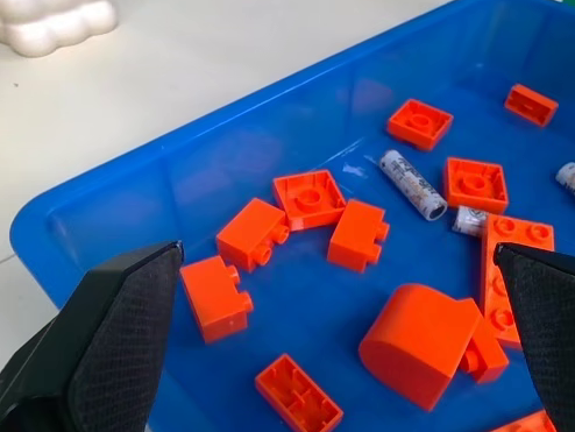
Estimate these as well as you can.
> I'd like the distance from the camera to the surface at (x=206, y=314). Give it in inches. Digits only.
7.1
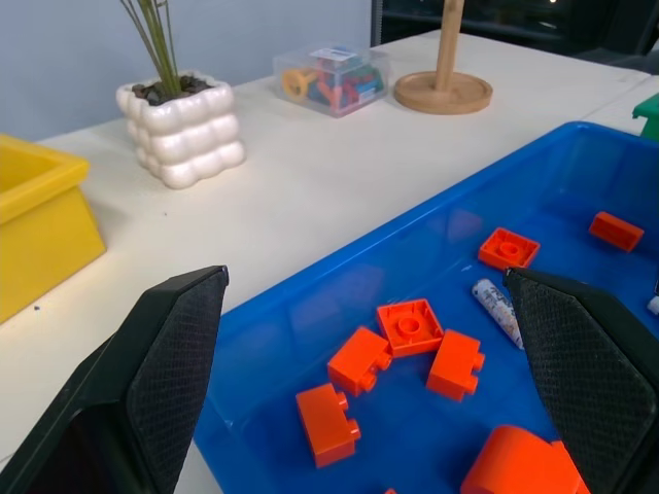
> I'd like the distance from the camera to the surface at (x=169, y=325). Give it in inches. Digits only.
2.7
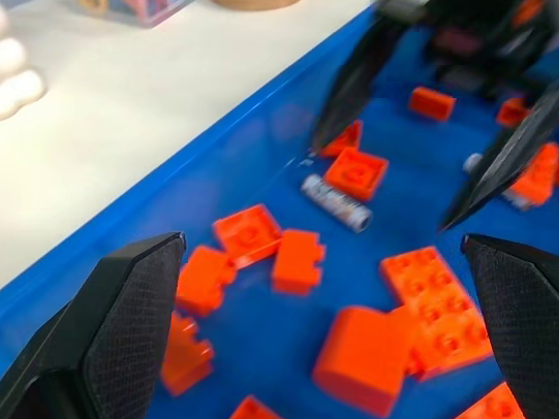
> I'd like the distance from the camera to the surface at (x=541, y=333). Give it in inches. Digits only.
2.8
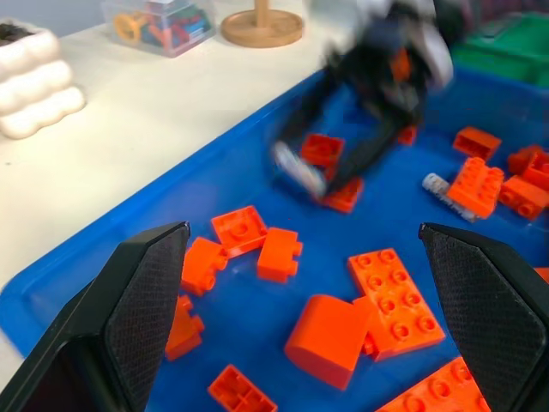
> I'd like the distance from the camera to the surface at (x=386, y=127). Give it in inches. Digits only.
8.2
